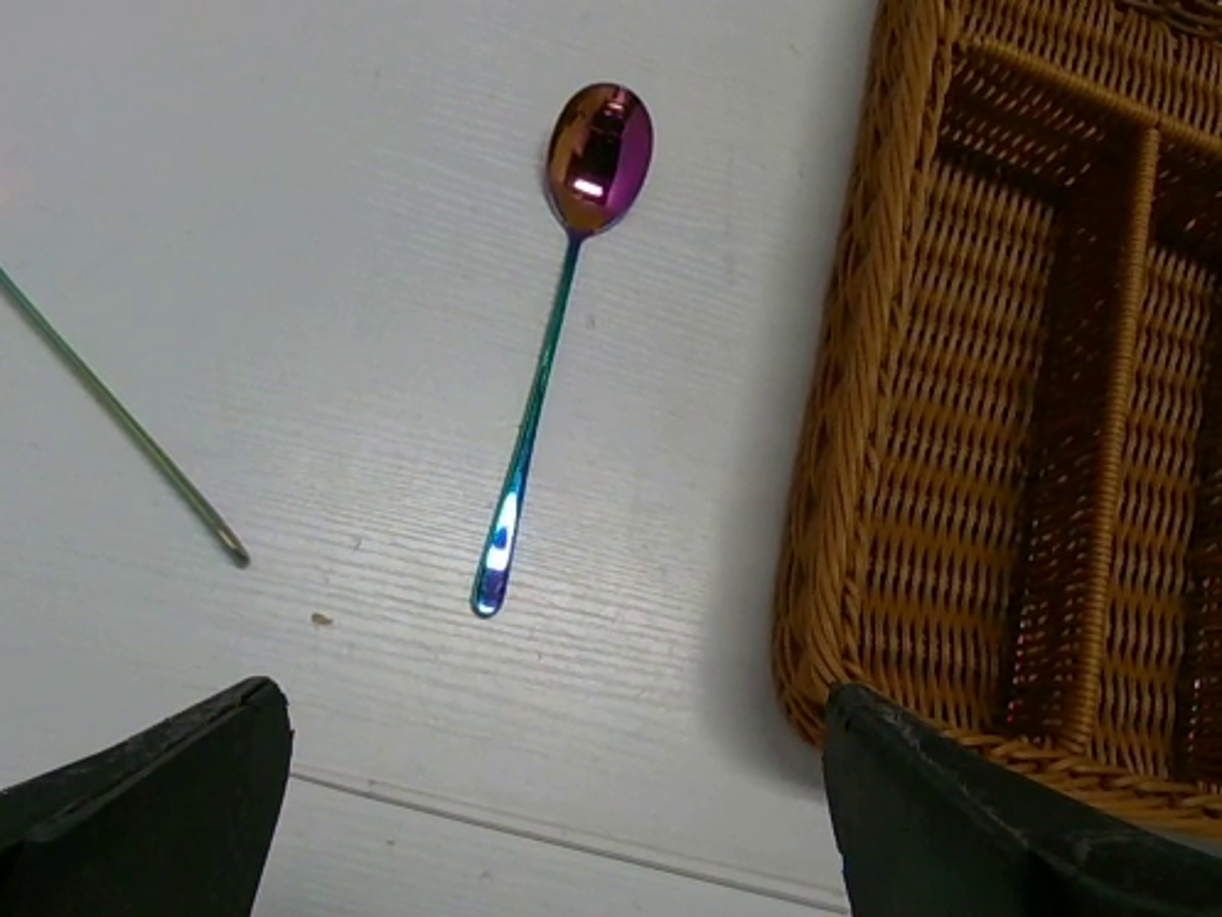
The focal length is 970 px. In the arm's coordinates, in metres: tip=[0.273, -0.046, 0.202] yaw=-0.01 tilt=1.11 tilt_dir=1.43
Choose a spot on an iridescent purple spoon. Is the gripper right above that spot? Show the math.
Iridescent purple spoon: at (601, 143)
Spot straight below the gripper: (429, 757)
Offset right in the image ≈ 0.052 m
Offset up in the image ≈ 0.232 m
Image right, in the arm's axes = (cos(yaw), sin(yaw)) = (cos(-0.01), sin(-0.01)) = (1.000, -0.010)
Image up, in the arm's axes = (-sin(yaw), cos(yaw)) = (0.010, 1.000)
Move = offset right · image right + offset up · image up = 0.052 · (1.000, -0.010) + 0.232 · (0.010, 1.000) = (0.054, 0.231) m
Target = tip + move = (0.273, -0.046) + (0.054, 0.231) = (0.327, 0.185) m
Distance to move = √(0.054² + 0.231²) = 0.237 m
Lined up (within 0.02 m)? 0.237 ≥ 0.02, so no
